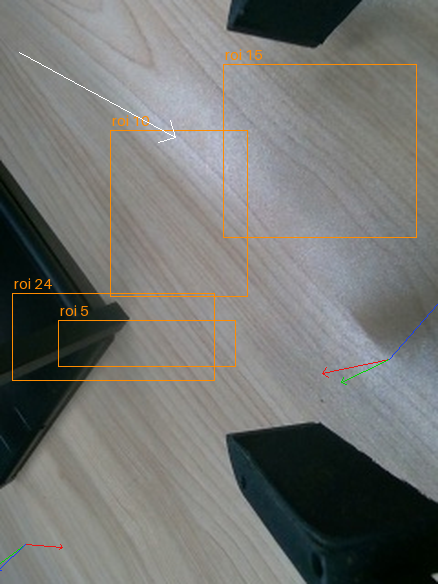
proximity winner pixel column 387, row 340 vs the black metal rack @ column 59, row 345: pixel column 387, row 340
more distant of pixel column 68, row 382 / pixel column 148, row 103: pixel column 68, row 382
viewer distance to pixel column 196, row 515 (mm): 265
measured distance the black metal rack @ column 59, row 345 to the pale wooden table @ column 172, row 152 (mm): 120
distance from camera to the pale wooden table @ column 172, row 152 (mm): 201
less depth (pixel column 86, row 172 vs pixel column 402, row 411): pixel column 402, row 411
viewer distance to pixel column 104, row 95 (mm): 216
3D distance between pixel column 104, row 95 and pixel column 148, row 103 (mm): 34
